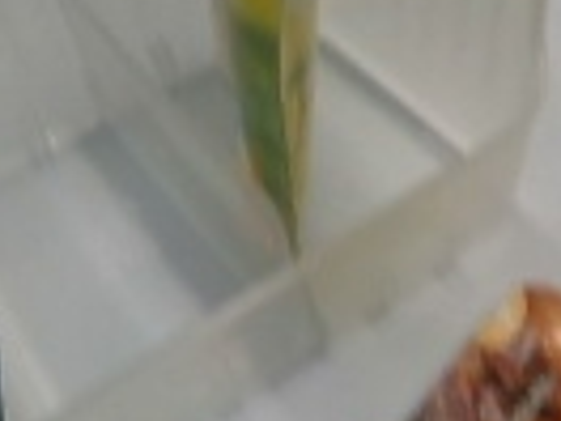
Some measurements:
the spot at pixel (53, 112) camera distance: 0.319 m.
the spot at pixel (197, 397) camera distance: 0.230 m.
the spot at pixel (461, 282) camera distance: 0.264 m.
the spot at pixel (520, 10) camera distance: 0.246 m.
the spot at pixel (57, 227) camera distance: 0.301 m.
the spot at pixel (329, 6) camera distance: 0.333 m.
